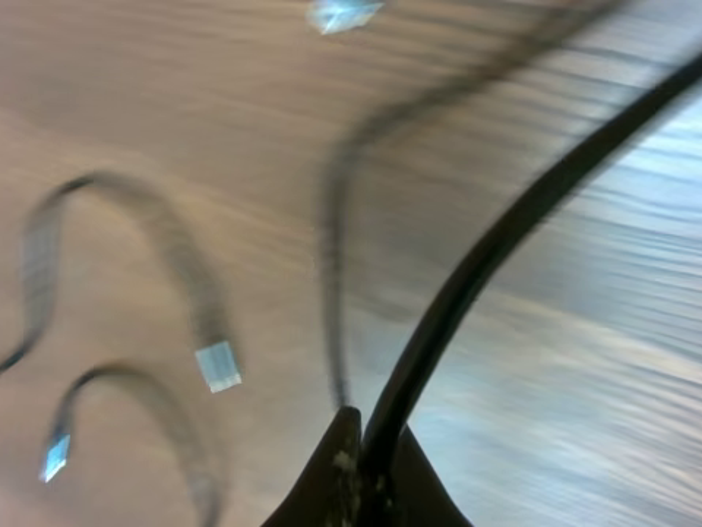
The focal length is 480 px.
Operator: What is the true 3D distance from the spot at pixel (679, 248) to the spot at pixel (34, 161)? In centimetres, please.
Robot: 32.5 centimeters
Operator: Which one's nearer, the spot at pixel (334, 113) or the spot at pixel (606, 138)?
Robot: the spot at pixel (606, 138)
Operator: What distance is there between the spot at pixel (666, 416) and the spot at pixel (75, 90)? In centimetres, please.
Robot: 32.2 centimeters
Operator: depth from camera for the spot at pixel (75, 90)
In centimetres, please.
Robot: 25.4 centimeters
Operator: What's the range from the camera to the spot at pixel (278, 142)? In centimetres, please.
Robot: 22.0 centimeters
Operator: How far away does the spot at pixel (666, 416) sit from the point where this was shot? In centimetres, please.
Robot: 19.0 centimeters
